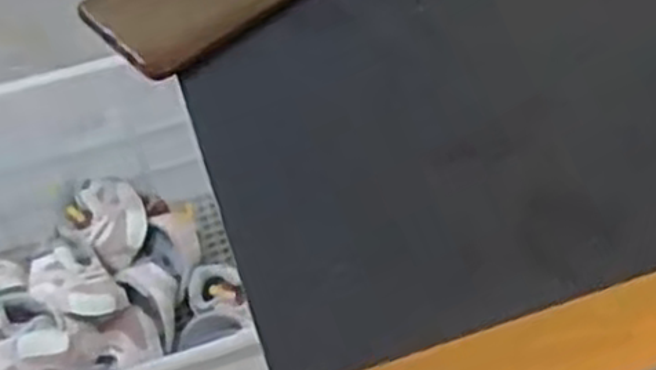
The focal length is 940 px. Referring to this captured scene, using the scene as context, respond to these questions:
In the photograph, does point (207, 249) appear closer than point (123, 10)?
No

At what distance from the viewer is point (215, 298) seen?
1203 millimetres

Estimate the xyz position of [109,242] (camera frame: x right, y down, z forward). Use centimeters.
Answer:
(-27.4, 7.1, 120.2)

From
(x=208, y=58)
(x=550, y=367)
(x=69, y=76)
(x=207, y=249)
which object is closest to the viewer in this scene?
(x=550, y=367)

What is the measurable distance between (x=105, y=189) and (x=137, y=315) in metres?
0.17

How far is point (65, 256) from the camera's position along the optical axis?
3.850 ft

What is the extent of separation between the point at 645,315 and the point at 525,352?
0.06 metres

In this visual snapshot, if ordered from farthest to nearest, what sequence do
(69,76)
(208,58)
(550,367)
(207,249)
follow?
(207,249) → (69,76) → (208,58) → (550,367)

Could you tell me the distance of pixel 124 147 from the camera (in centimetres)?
121.7

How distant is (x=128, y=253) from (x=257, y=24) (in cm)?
72.8

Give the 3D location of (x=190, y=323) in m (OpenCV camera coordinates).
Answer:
(-0.172, 0.174, 1.205)

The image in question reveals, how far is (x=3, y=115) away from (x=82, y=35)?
1.904 feet

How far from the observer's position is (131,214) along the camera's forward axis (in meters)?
1.21

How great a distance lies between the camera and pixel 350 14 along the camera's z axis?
21.86 inches

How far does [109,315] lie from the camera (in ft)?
3.70

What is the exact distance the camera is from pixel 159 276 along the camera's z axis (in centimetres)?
119.2

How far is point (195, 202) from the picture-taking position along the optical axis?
1.31 m

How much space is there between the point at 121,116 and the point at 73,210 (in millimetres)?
140

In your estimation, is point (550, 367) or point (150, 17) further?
point (150, 17)

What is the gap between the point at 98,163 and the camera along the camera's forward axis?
1222mm

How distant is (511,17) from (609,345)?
27.8 cm

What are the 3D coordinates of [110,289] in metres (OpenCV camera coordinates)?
(-0.263, 0.126, 1.164)
